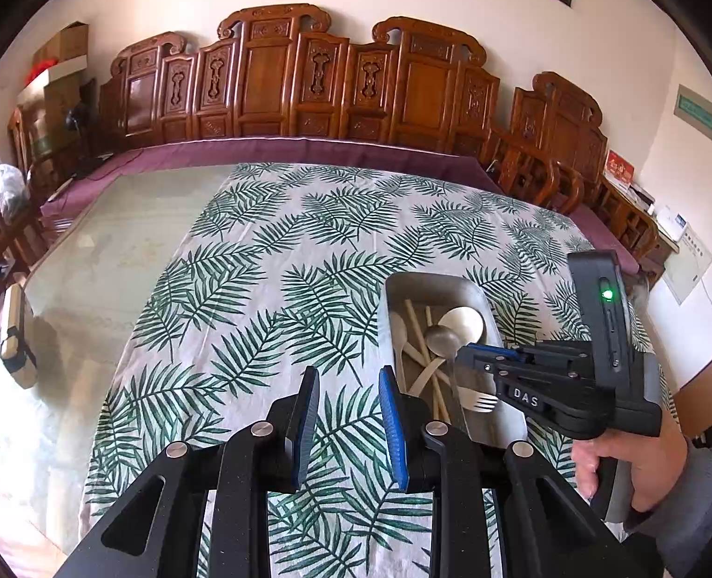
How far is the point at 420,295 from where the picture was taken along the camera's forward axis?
336mm

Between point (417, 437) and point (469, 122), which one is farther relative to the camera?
point (469, 122)

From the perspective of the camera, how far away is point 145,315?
29.0 centimetres

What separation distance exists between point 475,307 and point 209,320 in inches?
12.38

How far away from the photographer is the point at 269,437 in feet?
0.248

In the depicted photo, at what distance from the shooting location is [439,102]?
104.3 cm

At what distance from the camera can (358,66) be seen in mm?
958

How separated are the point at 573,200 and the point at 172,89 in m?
1.762

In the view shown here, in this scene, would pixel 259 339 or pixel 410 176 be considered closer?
pixel 259 339

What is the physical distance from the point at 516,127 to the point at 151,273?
59.74 inches

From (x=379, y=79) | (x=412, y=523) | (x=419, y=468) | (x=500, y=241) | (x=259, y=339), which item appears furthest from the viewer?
(x=379, y=79)

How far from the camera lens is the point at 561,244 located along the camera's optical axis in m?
0.556

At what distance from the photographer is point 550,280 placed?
446 millimetres

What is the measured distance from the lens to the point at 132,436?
0.623ft

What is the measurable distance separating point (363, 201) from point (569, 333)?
435mm

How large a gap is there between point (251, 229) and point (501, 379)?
40.1 centimetres

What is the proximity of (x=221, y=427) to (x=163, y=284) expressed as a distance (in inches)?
8.65

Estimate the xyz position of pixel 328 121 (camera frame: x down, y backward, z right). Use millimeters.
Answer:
(-733, -1094, -114)

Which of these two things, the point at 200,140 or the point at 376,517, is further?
the point at 200,140

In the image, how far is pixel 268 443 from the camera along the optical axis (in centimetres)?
7.4

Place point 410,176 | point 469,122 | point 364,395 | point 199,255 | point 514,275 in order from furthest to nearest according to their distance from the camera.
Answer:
1. point 469,122
2. point 410,176
3. point 514,275
4. point 199,255
5. point 364,395

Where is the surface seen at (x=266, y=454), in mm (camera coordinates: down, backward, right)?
(49, -72, -27)

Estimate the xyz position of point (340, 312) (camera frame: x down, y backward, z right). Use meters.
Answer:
(0.028, -0.335, -0.018)
